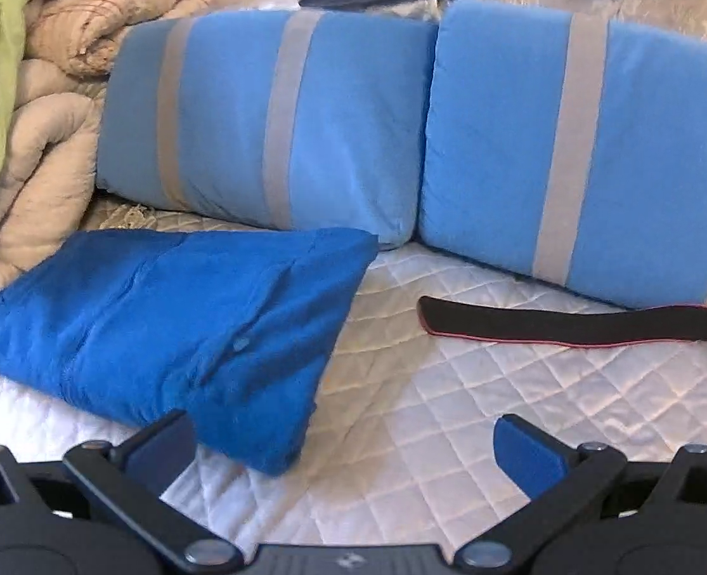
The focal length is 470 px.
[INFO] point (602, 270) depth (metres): 0.47
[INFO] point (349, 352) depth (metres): 0.50
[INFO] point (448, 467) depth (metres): 0.38
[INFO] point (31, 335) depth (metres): 0.47
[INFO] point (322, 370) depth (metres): 0.44
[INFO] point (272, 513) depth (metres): 0.36
